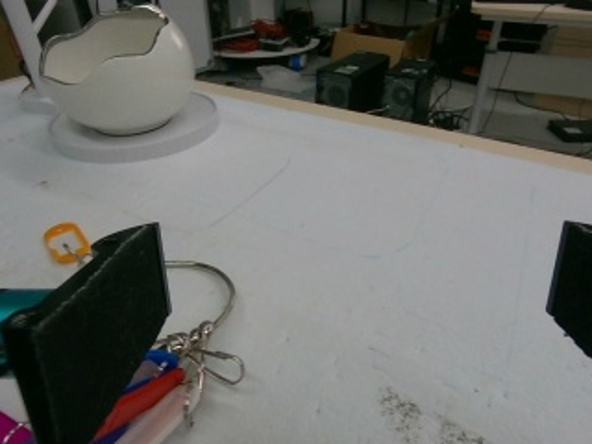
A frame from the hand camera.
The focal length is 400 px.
- the surface at [396, 74] camera depth: 164.7 centimeters
- range to the tags @ [143, 393]: 16.8 centimeters
- the surface at [509, 409] depth (from camera): 17.6 centimeters
- camera depth of the surface at [315, 352]: 20.4 centimeters
- more distant of the surface at [209, 235] / the surface at [522, 87]: The surface at [522, 87]
- lens-to-surface at [195, 420] distance: 17.8 centimeters
- camera range to the surface at [422, 130]: 44.1 centimeters
